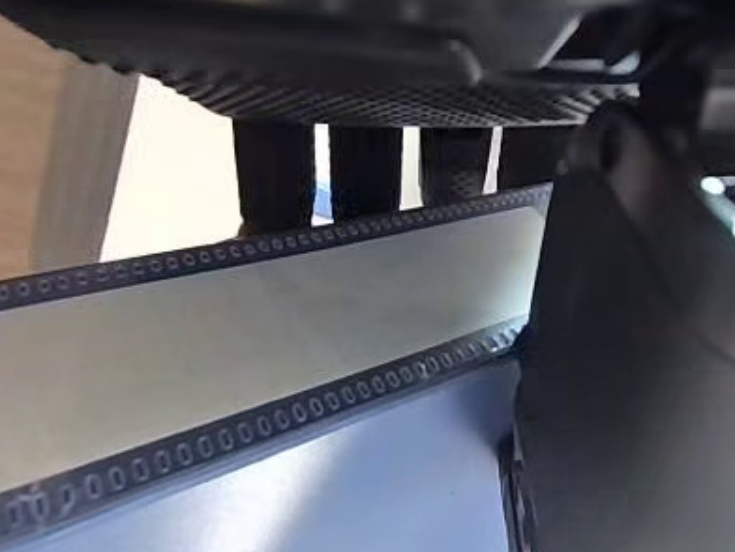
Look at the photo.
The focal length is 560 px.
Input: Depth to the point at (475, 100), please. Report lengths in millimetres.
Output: It's roughly 71mm from the lens.
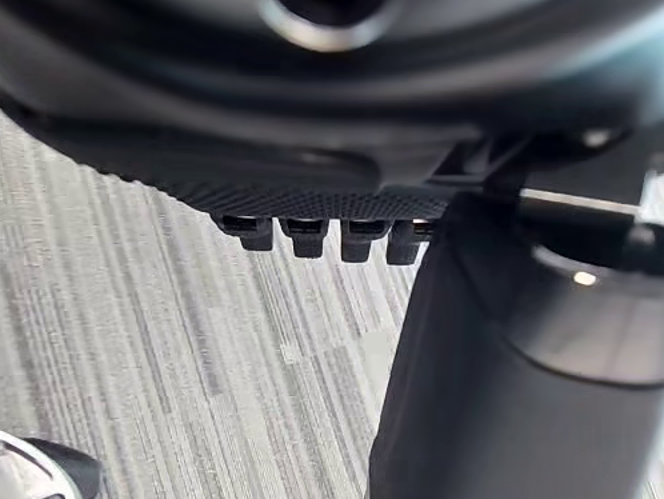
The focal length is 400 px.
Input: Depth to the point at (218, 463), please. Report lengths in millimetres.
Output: It's roughly 556mm from the lens.
